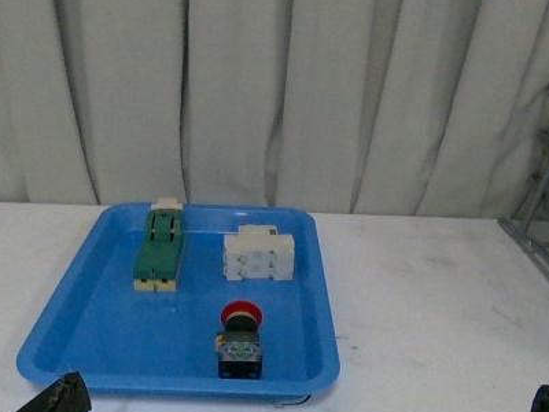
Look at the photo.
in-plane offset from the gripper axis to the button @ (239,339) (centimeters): left 1.8 / down 21.7
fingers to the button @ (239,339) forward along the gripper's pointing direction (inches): 11.5
